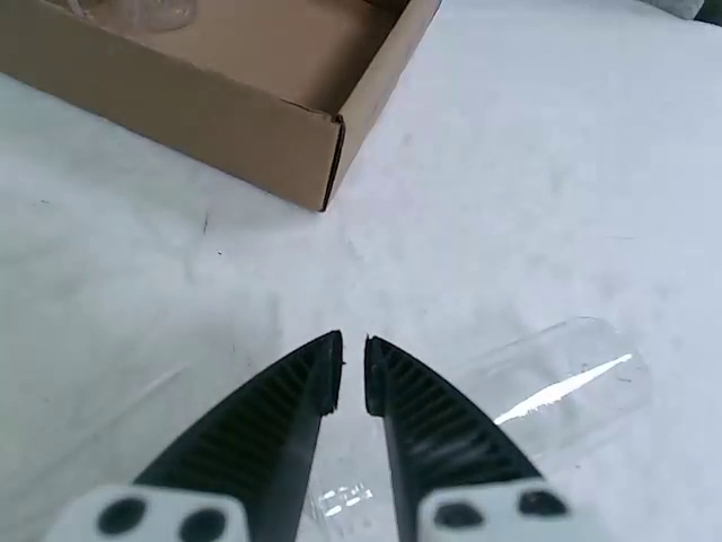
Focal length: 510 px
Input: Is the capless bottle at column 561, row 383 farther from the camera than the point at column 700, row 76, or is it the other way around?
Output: The point at column 700, row 76.
